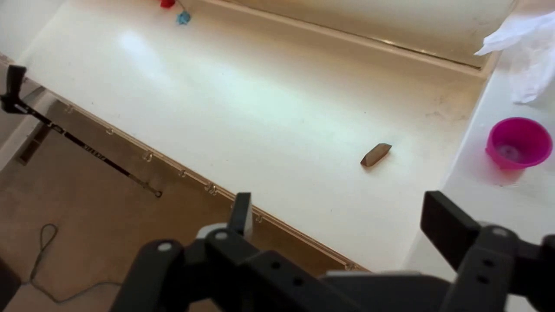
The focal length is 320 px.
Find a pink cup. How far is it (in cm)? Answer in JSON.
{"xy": [518, 143], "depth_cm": 36.6}
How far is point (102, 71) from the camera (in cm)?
93.7
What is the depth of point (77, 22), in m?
1.07
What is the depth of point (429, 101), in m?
0.64
